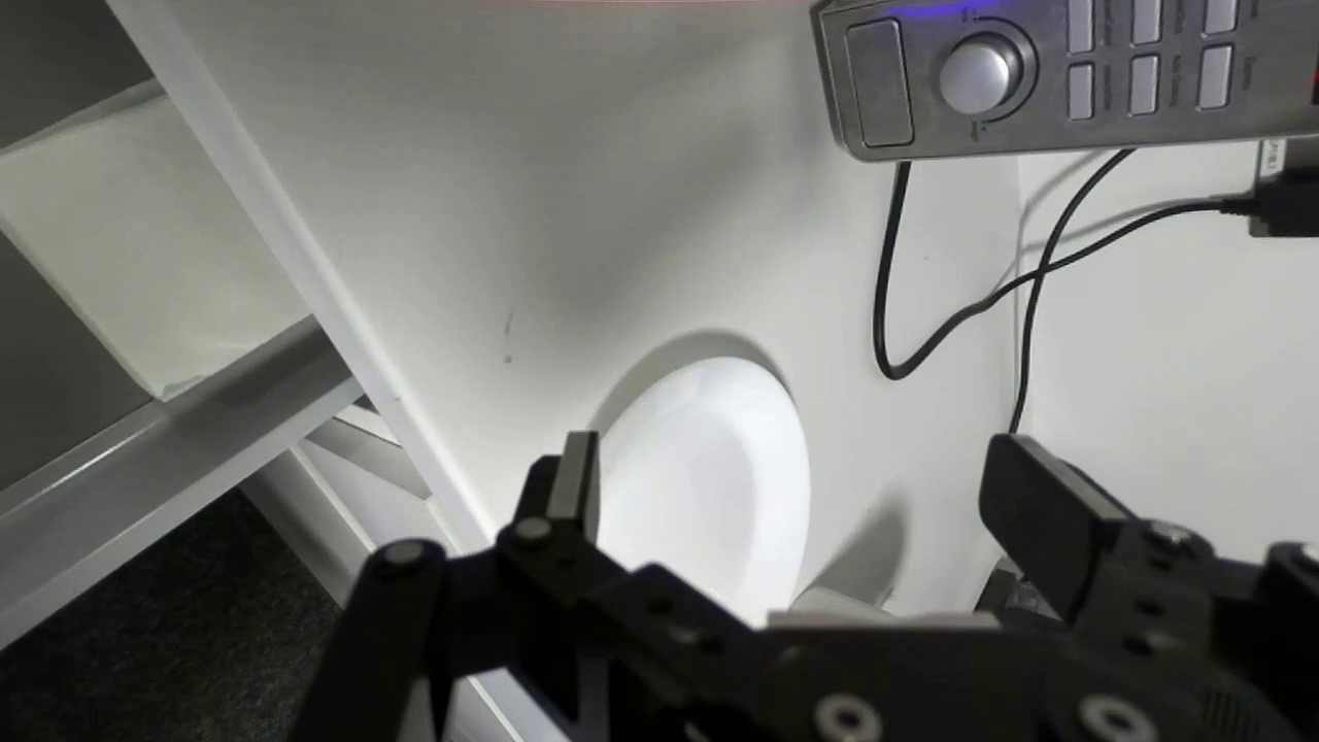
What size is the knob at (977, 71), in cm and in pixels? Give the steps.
Actual size ≈ 3.1 cm
Opposite edges: (955, 49), (1006, 99)
Apparent size = sqrt((1006 - 955)^2 + (99 - 49)^2) = 71 px
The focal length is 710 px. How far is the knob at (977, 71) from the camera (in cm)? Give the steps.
Depth = focal length * actual size / apparent size = 710 * 3.1 / 71 = 31.0 cm
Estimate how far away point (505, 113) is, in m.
0.241
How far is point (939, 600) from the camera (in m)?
0.635
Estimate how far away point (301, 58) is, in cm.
19.3
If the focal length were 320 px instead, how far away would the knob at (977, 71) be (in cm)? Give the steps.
Depth = focal length * actual size / apparent size = 320 * 3.1 / 71 = 14.0 cm
